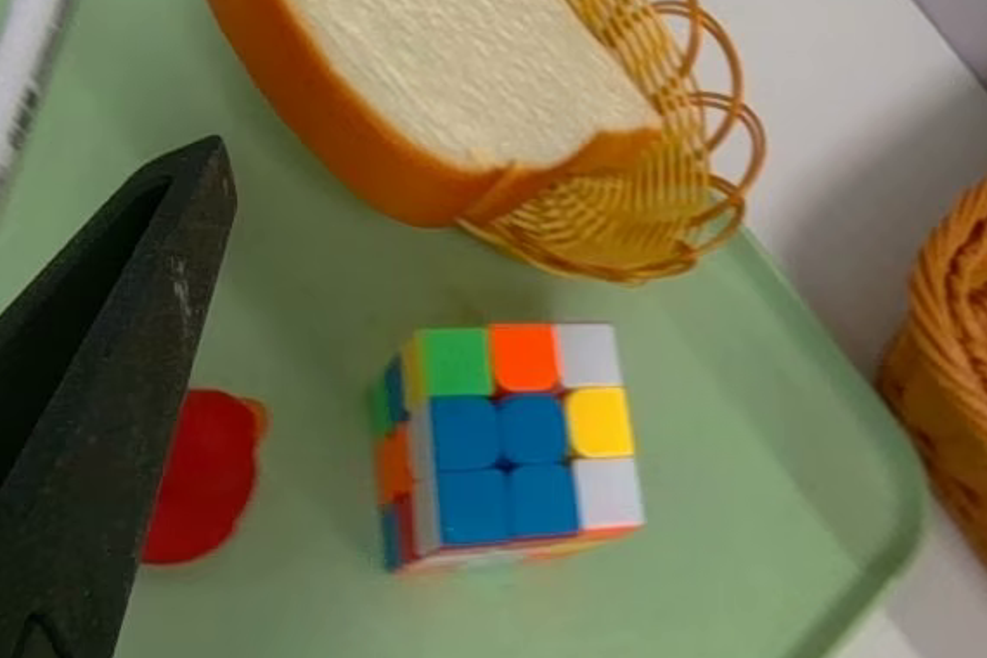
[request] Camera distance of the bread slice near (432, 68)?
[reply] I'd say 0.286 metres.
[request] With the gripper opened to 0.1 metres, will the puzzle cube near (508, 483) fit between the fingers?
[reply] yep
